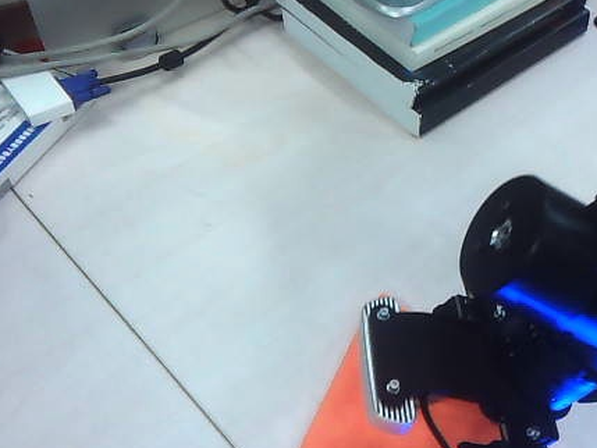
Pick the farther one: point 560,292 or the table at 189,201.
the table at 189,201
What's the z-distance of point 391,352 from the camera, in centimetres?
33.5 centimetres
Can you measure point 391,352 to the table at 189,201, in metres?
0.291 metres
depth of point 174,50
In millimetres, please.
656 millimetres
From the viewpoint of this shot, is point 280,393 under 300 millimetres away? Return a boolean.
false
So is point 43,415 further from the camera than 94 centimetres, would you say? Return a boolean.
false
